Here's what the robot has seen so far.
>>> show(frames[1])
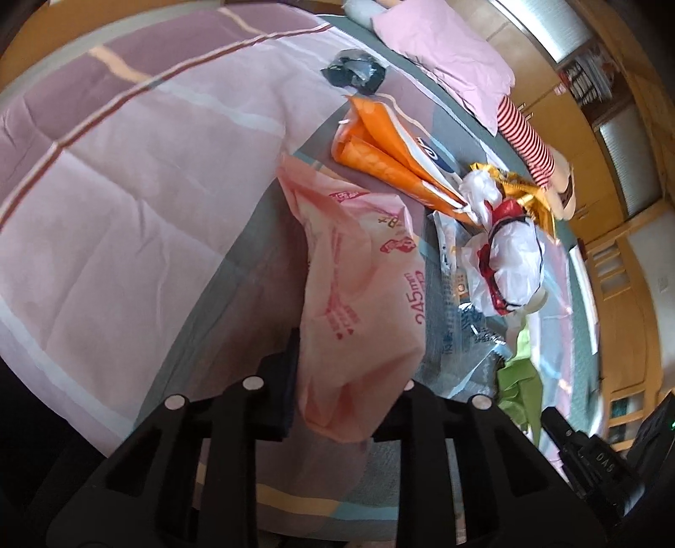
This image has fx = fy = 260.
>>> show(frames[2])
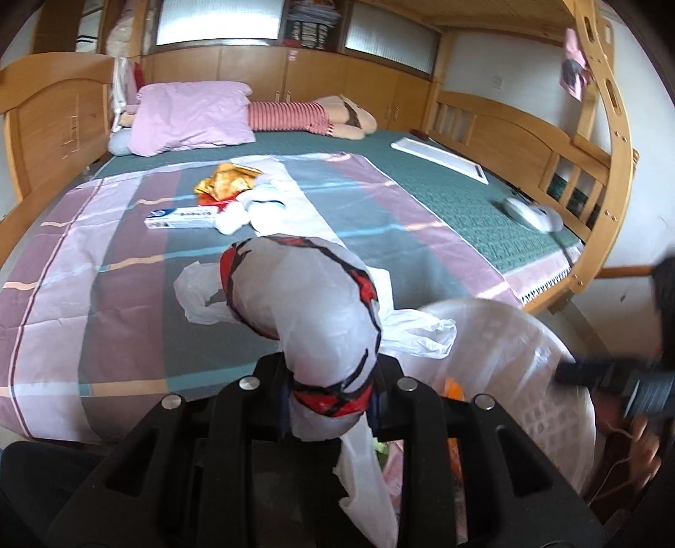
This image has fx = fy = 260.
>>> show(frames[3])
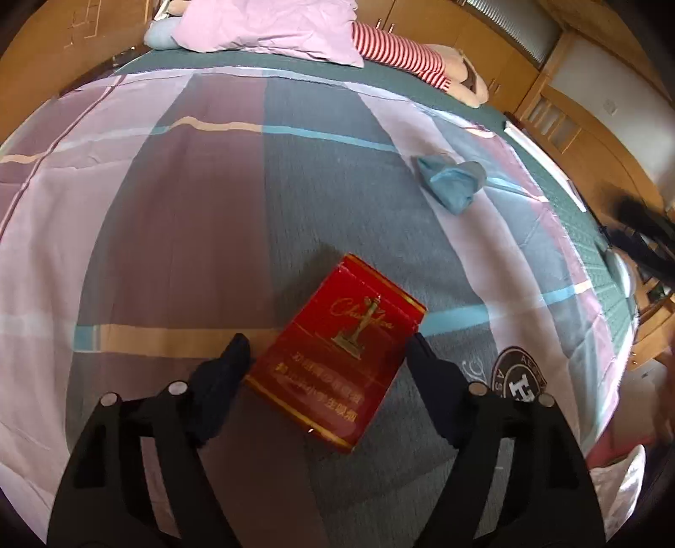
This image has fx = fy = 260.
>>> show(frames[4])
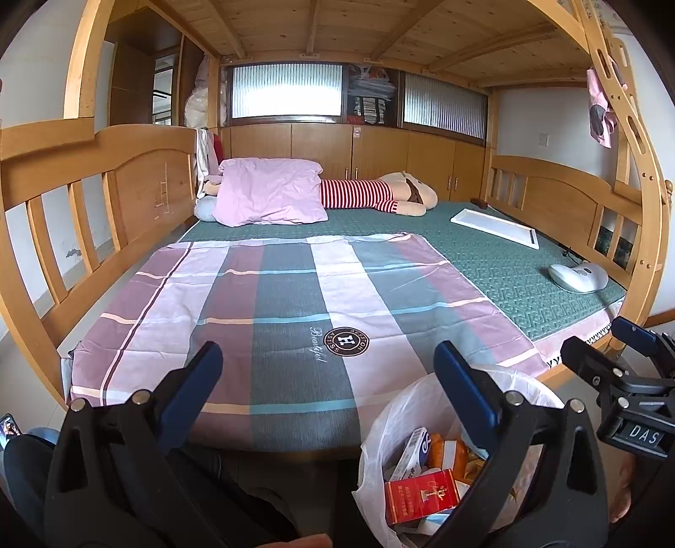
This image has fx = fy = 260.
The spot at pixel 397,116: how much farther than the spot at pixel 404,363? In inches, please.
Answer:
42.5 inches.
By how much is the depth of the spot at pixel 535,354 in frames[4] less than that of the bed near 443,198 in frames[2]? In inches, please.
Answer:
11.9 inches.
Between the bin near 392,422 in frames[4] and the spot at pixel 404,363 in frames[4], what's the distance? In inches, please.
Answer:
6.6 inches.
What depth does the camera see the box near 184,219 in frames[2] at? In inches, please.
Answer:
15.3 inches.
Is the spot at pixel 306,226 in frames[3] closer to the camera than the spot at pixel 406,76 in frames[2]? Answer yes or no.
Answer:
Yes.
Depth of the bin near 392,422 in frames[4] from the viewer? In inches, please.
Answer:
9.9 inches.
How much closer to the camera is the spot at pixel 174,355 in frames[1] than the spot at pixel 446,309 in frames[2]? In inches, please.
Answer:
5.5 inches.
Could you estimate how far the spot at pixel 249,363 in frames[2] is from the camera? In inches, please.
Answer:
9.7 inches.
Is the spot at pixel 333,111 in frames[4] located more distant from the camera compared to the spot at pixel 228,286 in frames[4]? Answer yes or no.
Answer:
Yes.
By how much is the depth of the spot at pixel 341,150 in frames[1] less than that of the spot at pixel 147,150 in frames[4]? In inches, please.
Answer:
18.8 inches.
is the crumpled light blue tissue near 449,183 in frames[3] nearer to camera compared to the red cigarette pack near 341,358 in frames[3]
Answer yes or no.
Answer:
No.
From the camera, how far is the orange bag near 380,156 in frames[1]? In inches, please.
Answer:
6.3 inches.
